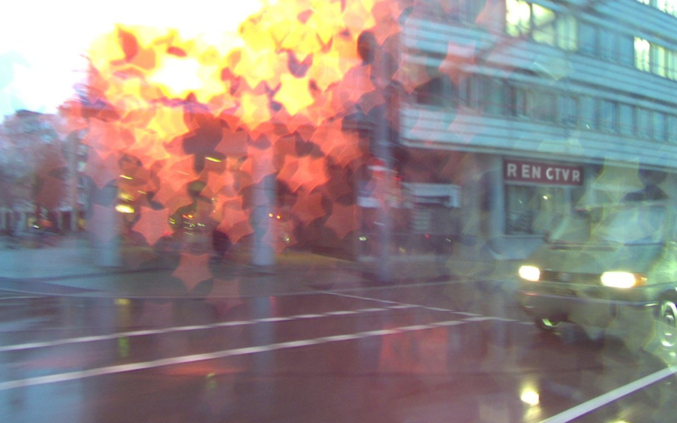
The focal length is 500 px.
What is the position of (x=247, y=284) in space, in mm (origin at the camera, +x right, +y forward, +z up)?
(-2444, 13186, -1898)

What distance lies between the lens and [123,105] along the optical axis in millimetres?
15136

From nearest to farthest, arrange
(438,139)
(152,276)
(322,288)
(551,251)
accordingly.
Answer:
(551,251) → (322,288) → (152,276) → (438,139)

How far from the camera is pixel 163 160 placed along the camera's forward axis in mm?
19567

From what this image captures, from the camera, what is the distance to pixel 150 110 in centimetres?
1559

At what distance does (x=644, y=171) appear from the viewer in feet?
88.3

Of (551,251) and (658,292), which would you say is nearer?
(658,292)

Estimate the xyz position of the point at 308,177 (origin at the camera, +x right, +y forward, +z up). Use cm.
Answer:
(-149, 2390, 157)

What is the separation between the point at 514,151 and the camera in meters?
20.4

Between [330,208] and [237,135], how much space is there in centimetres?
610

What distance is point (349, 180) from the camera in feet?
67.3

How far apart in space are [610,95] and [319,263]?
16.0 meters

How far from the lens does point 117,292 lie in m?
11.8

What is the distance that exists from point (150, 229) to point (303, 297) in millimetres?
16007

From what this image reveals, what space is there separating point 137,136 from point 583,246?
14378 millimetres

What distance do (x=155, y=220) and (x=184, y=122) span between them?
28.9 ft

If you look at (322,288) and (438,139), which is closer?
(322,288)

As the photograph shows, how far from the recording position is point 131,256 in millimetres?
19354

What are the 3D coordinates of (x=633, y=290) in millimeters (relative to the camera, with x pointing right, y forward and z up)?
(3575, 6177, -924)

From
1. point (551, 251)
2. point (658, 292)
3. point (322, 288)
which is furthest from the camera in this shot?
point (322, 288)

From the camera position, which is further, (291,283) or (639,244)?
(291,283)

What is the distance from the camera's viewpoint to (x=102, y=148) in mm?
16344

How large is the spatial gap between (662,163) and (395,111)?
59.0 ft
